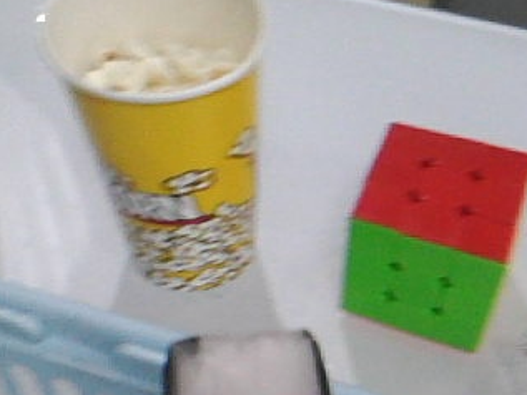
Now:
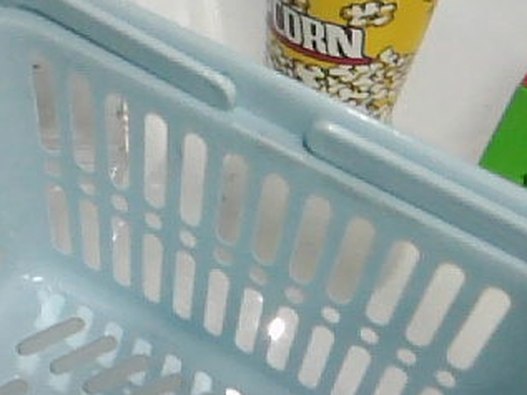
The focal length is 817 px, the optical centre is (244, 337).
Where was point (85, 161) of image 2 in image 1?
out of view
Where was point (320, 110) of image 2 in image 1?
[118, 335]
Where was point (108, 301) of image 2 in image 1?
out of view
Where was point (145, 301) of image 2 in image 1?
out of view
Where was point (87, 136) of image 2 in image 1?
out of view
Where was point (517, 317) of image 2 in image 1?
out of view
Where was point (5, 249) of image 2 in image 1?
out of view
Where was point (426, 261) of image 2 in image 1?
out of view
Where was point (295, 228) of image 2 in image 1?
out of view
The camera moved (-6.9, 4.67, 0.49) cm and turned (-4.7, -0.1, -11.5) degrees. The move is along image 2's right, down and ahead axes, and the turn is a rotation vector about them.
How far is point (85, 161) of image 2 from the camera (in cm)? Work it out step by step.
Match in image 1: out of view, so can't triangulate
Depth by eye ~ 37.7 cm
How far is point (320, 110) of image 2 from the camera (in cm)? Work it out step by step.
Match in image 1: (118, 335)
Lens distortion: small
With the camera's turn undone = (118, 335) rotated by (4.7, 0.1, 11.5) degrees = (129, 243)
Shift in x = 129 - 320 = -191 px
Pixels from centre = 129 - 244 = -115 px
Depth = (focal length * move right - pixels from centre * move ahead) / shift = (817 * (-6.9) - (-115) * 0.49) / (-191) = (-5637.3 - (-56.35)) / (-191) = -5580.95 / (-191) = 29.2 cm
